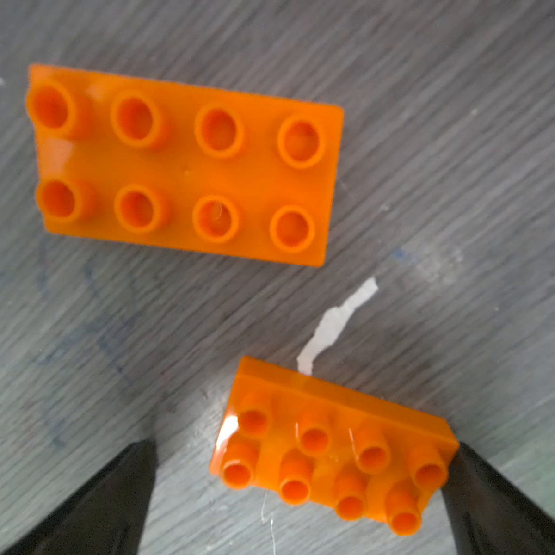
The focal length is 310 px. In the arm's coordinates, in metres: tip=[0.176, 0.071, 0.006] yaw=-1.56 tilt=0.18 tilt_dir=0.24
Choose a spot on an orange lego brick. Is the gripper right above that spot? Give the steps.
Orange lego brick: at (336, 452)
Going straight down, the gripper lands at: (309, 456)
Gap right in the image ≈ 0.007 m
Gap up in the image ≈ 0.011 m
Image right, in the arm's axes = (cos(yaw), sin(yaw)) = (cos(-1.56), sin(-1.56)) = (0.011, -1.000)
Image up, in the arm's axes = (-sin(yaw), cos(yaw)) = (1.000, 0.011)
Move = gap right * image right + gap up * image up = 0.007 * (0.011, -1.000) + 0.011 * (1.000, 0.011) = (0.011, -0.007) m
Target = tip + move = (0.176, 0.071) + (0.011, -0.007) = (0.187, 0.064) m
Length of the move = sqrt(0.011^2 + (-0.007)^2) = 0.013 m
Lined up (within 0.02 m)? 0.013 < 0.02, so yes
